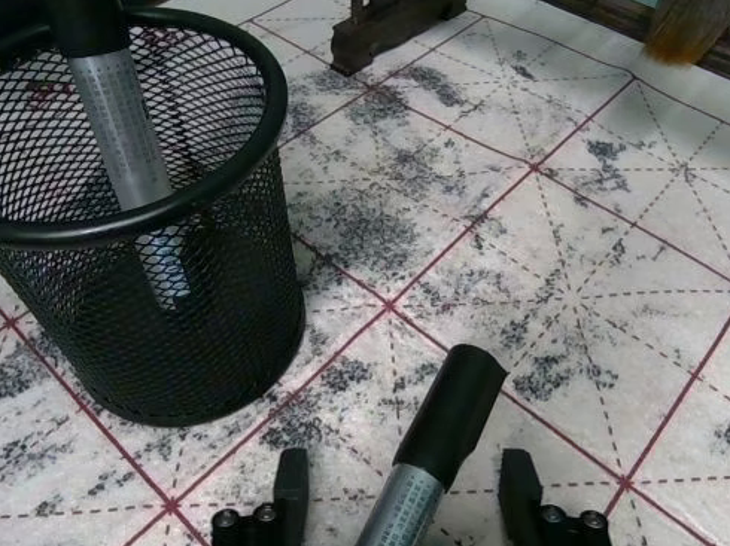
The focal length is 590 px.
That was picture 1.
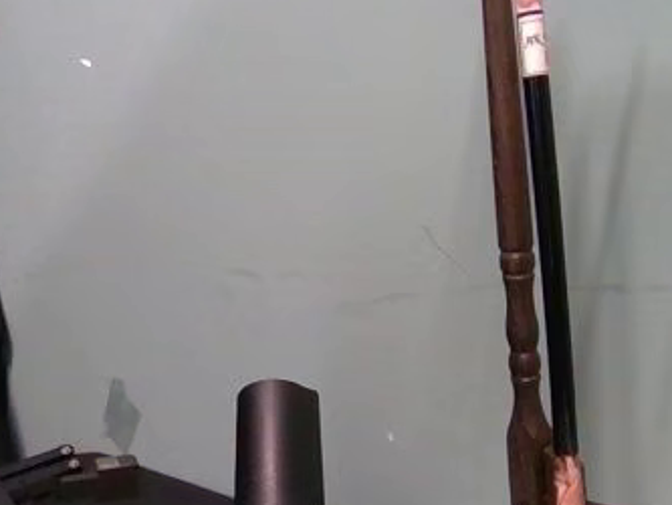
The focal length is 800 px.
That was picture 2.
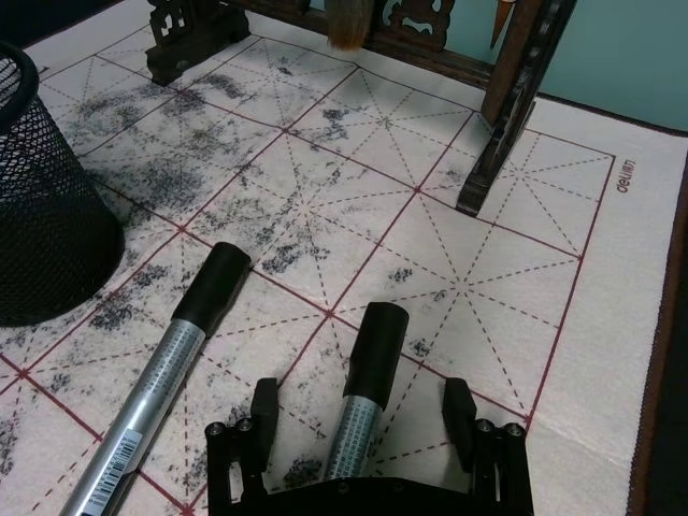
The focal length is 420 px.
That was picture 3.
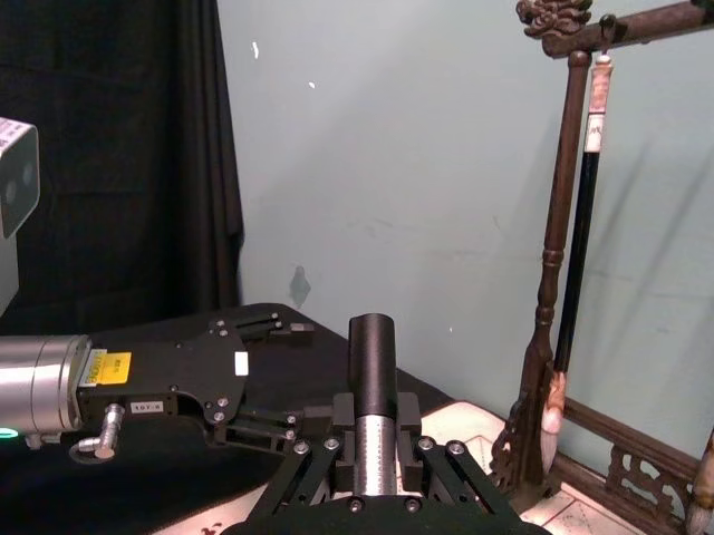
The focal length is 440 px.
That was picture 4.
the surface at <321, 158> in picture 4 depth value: 66.9cm
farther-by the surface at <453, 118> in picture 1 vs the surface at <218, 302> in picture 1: 13.6cm
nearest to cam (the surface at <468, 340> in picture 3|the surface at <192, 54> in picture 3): the surface at <468, 340> in picture 3
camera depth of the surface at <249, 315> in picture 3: 21.0cm
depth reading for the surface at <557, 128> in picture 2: 41.6cm
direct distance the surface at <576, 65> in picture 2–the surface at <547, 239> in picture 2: 14.6cm
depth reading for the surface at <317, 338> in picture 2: 55.7cm
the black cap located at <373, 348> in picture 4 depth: 16.7cm
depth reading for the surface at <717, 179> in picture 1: 26.6cm
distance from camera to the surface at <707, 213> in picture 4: 30.6cm
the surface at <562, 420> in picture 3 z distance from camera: 18.0cm
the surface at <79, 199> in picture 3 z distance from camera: 19.4cm
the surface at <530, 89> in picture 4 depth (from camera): 40.3cm
